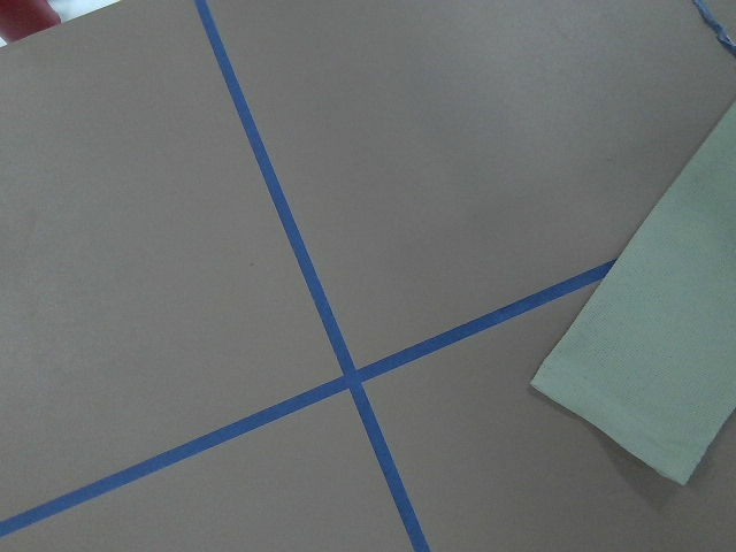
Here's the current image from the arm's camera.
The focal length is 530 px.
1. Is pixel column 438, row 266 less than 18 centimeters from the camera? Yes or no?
No.
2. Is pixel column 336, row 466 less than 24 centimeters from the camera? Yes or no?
No.
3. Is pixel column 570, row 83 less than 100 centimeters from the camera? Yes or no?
Yes.
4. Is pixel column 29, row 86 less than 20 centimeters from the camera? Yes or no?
No.
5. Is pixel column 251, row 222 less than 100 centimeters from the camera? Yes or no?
Yes.
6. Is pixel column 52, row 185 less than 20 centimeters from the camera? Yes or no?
No.
